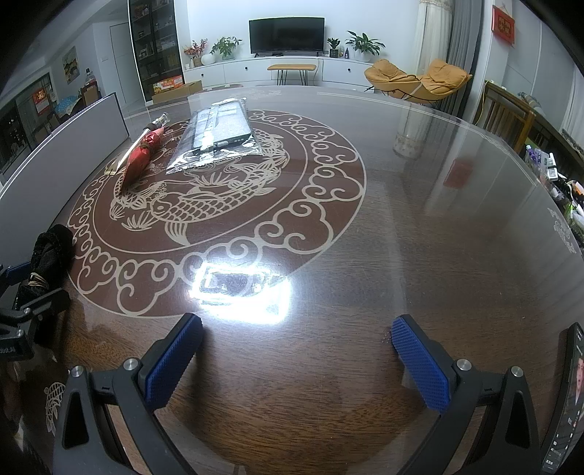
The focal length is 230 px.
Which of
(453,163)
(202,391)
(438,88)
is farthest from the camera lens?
(438,88)

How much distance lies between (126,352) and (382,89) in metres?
2.206

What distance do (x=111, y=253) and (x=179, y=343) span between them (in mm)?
126

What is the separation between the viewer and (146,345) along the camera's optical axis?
10.1 centimetres

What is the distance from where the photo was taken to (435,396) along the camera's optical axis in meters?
0.056

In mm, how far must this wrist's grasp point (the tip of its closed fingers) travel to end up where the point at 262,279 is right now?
29

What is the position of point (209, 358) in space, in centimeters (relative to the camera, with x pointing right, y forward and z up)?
(-4.5, 10.3, -5.5)

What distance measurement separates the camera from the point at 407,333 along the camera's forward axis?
92 mm

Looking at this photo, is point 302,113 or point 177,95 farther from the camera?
point 177,95

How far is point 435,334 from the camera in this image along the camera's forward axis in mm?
109

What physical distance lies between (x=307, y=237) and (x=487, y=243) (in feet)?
0.571

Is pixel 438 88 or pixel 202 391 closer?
pixel 202 391

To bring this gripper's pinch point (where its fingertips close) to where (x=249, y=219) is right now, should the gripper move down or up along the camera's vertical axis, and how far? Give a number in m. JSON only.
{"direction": "up", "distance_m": 0.061}

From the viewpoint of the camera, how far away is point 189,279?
5.13 inches

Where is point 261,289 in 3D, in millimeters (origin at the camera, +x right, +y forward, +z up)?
(-19, 128, -21)

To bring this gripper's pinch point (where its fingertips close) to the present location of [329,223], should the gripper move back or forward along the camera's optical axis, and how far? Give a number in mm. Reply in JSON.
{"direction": "forward", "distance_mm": 30}

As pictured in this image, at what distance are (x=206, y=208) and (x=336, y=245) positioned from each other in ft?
0.347

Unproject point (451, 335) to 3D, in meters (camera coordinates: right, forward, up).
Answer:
(0.096, 0.108, -0.051)

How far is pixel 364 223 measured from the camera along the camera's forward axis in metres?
0.161

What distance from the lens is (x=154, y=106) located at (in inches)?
18.66

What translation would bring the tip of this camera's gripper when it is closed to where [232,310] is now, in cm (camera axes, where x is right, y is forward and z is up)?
(-3.6, -1.0, 0.4)

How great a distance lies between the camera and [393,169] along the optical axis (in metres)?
0.213

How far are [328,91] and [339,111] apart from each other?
0.155 m

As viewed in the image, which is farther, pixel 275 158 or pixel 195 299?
pixel 275 158

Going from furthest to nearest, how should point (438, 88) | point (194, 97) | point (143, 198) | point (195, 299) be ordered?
point (438, 88) → point (194, 97) → point (143, 198) → point (195, 299)

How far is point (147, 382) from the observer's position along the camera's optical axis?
0.055m

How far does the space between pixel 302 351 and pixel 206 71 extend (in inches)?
157.29
